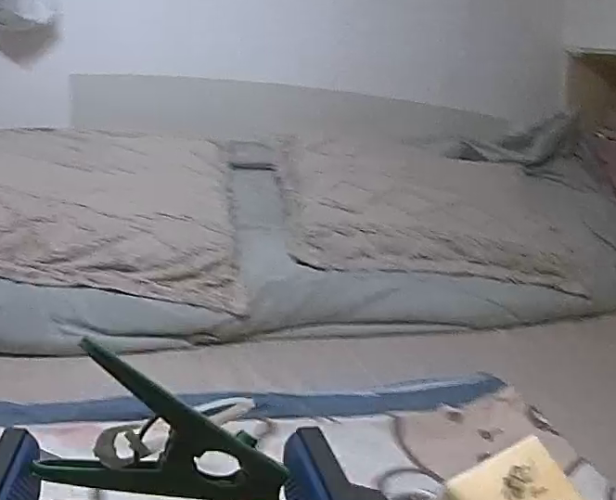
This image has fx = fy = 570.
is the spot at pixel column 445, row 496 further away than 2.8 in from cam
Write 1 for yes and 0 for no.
1
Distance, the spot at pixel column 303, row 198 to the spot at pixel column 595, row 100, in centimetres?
Straight line: 110.1 cm.
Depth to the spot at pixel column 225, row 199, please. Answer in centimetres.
105.3 cm.
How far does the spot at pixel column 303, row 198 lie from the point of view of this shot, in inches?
43.2 in or so.
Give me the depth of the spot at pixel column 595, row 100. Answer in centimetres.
Its depth is about 157.6 cm.
